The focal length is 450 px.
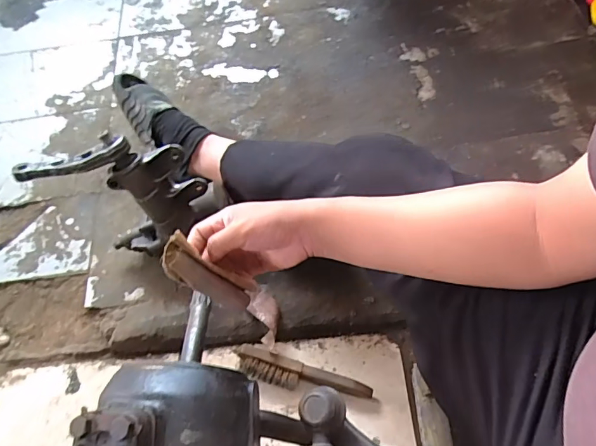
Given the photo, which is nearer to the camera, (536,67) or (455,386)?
(455,386)

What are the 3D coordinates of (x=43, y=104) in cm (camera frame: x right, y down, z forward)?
(-62.2, -29.1, 109.1)

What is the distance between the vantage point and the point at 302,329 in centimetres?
81.0

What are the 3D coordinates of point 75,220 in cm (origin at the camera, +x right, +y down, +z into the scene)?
(-47.1, -0.6, 94.7)

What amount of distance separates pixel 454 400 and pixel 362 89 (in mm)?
738

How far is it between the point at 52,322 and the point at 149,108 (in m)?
0.457

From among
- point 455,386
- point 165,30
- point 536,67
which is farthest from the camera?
point 165,30

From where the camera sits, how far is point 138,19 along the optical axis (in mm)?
1204

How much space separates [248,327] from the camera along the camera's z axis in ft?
2.664

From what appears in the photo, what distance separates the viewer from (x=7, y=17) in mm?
1223

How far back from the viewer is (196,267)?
47.8cm

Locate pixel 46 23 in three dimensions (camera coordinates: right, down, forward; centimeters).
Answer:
(-67.7, -53.9, 120.3)

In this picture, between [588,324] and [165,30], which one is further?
[165,30]

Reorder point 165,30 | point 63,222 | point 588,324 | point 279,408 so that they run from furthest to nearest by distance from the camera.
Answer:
point 165,30 → point 63,222 → point 279,408 → point 588,324

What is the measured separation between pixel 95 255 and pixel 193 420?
1.919 ft

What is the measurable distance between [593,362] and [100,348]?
2.502ft

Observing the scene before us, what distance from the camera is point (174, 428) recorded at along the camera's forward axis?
413 millimetres

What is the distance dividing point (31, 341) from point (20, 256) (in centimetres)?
18.0

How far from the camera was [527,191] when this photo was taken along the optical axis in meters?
0.434

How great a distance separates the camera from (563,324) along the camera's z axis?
17.13 inches

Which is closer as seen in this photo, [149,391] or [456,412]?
[149,391]

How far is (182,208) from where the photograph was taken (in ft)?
2.508

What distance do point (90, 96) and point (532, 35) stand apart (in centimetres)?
108.8
